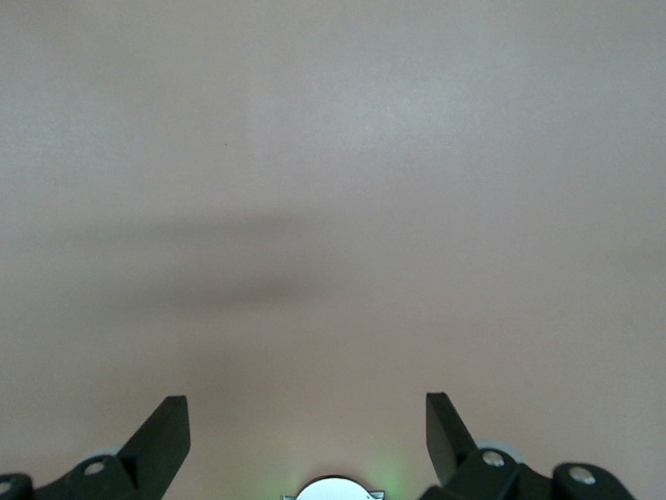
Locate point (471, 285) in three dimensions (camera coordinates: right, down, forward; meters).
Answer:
(0.218, 0.055, 0.644)

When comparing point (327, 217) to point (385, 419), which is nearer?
point (327, 217)

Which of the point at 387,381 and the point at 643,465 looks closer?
the point at 387,381

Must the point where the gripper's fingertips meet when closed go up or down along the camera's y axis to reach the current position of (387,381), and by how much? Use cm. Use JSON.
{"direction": "down", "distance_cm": 15.8}

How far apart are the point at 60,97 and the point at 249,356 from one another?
470mm

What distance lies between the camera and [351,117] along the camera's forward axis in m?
0.583

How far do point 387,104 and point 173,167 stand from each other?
1.071ft

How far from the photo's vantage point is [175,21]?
54.9cm

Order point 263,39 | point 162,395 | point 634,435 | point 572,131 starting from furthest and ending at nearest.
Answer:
point 634,435
point 162,395
point 572,131
point 263,39

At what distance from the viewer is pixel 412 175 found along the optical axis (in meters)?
0.604

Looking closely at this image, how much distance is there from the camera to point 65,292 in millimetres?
622

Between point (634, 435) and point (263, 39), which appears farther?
point (634, 435)

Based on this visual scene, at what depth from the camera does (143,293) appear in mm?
627

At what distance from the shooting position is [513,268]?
639mm

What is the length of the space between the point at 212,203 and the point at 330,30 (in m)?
0.298

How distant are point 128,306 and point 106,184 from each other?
0.190 metres

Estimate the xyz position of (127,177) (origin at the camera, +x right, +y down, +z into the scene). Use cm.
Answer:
(-30.8, -10.9, 59.1)

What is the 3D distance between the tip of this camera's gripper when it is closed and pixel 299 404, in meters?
0.551

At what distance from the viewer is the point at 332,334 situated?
0.654 m

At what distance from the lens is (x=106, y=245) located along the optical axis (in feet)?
2.000

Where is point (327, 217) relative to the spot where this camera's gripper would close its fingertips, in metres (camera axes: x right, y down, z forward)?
(-0.002, -0.112, 0.450)

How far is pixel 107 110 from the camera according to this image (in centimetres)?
57.0

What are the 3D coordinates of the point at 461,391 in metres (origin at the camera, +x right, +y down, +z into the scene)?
(0.215, 0.238, 0.684)

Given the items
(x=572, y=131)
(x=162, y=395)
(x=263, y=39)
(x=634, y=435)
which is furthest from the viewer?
(x=634, y=435)

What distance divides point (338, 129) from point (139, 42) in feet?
0.983

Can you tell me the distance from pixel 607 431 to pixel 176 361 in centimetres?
75.7

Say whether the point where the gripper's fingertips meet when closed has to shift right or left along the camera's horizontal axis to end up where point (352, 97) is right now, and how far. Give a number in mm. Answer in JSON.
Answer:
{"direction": "right", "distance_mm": 35}
